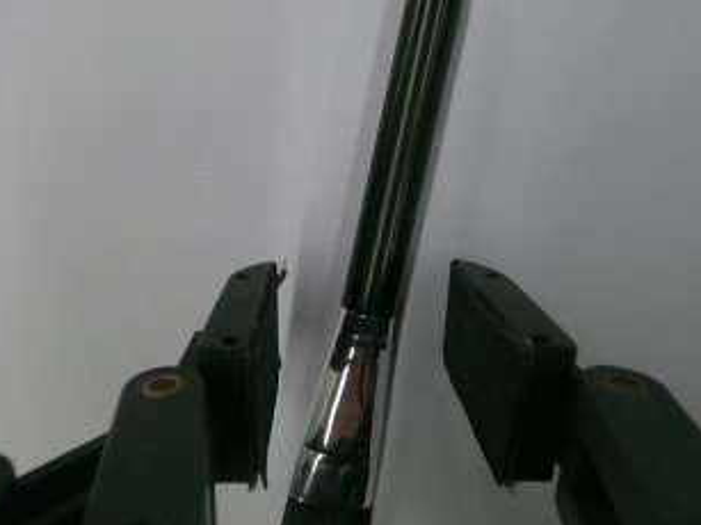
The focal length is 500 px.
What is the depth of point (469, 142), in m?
0.106
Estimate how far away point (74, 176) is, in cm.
13.8
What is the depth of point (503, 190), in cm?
10.4
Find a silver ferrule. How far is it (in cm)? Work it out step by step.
Pixel: (339, 466)
Edges: (330, 504), (362, 315)
Apparent size = sqrt((362 - 330)^2 + (504 - 315)^2) = 192 px
True size: about 3.8 cm
Depth = focal length * true size / apparent size = 500 * 3.8 / 192 = 9.9 cm
